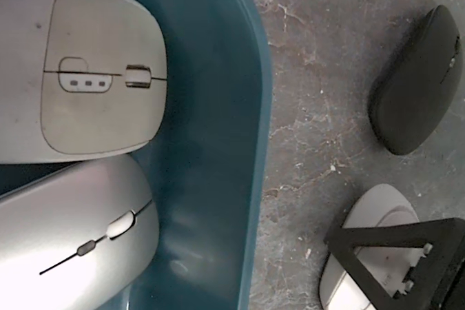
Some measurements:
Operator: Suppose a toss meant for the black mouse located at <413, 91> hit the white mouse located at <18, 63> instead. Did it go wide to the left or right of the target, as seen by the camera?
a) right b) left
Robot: b
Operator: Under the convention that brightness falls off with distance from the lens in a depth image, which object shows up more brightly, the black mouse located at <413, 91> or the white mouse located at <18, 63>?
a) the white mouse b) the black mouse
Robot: a
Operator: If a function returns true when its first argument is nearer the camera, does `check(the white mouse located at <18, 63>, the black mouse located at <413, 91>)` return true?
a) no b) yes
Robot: b
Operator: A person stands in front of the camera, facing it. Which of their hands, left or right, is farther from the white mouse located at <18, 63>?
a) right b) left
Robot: b
